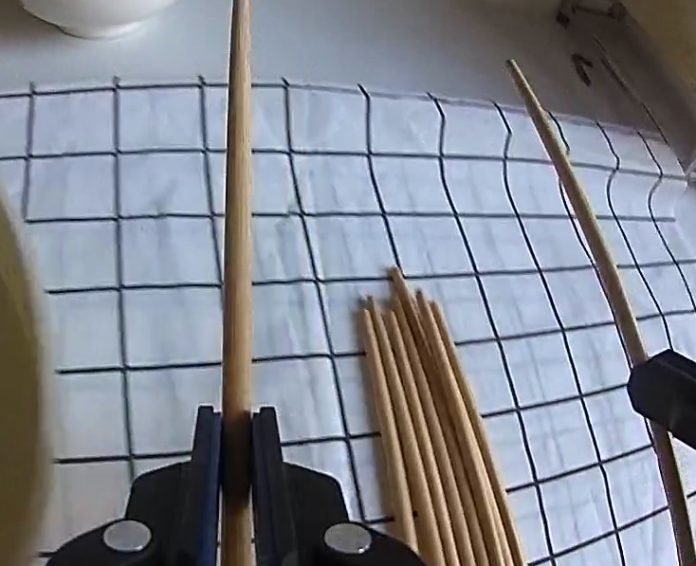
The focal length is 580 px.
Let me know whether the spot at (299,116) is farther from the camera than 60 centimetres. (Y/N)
N
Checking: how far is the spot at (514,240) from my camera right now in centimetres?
The camera depth at the spot at (514,240) is 33.8 centimetres.
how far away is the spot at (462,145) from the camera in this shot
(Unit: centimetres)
The spot at (462,145) is at a depth of 34.4 centimetres.
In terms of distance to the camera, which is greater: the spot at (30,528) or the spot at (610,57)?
Of the spot at (30,528) and the spot at (610,57), the one farther from the camera is the spot at (610,57).
